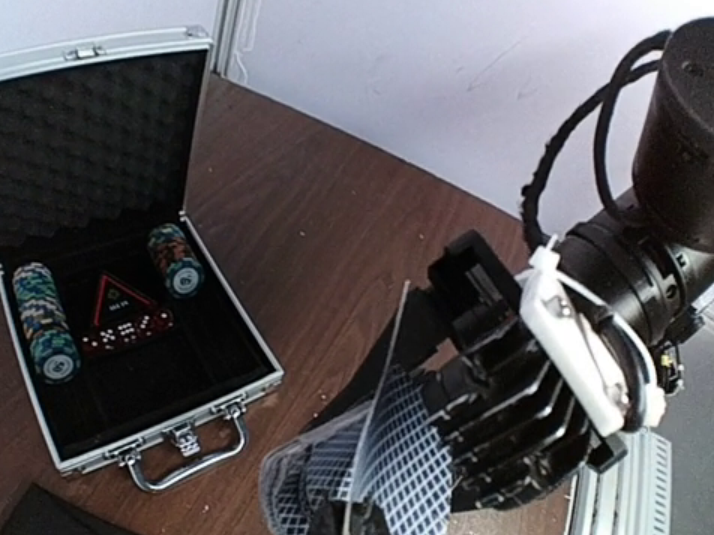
Query: How much more distant than the spot at pixel column 447, row 352 is the spot at pixel column 195, row 11?
(A) 14.5 cm
(B) 25.6 cm
Result: A
Query: Quick one: the spot at pixel column 410, row 469 nearer the lens than the spot at pixel column 113, row 477?
(A) Yes
(B) No
Result: A
Query: is the spot at pixel column 86, row 493 nearer to camera compared to the spot at pixel column 411, row 303
(A) Yes
(B) No
Result: B
